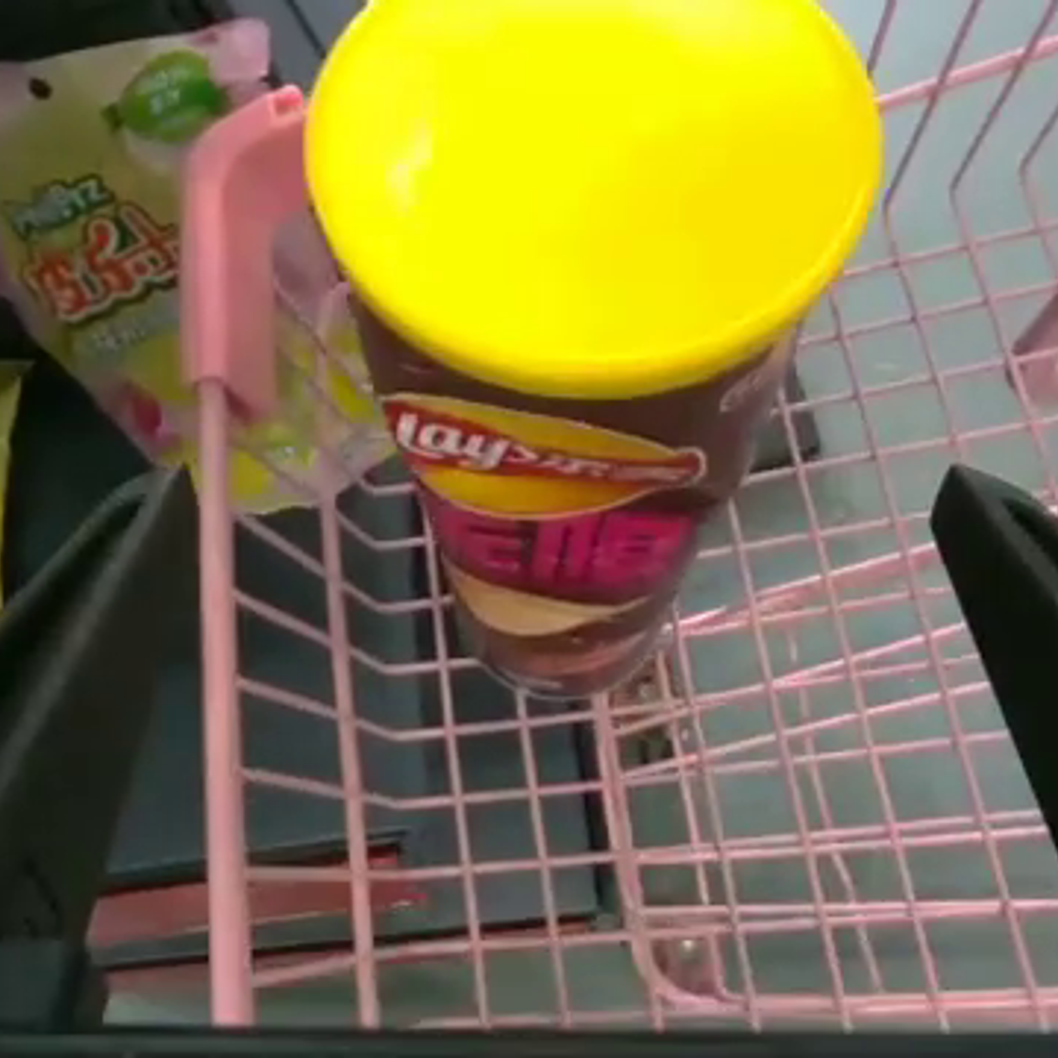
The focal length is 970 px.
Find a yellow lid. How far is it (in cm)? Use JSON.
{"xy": [598, 160], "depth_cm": 11.2}
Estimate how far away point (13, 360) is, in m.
0.532
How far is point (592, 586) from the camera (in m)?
0.185
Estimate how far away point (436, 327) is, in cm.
10.8
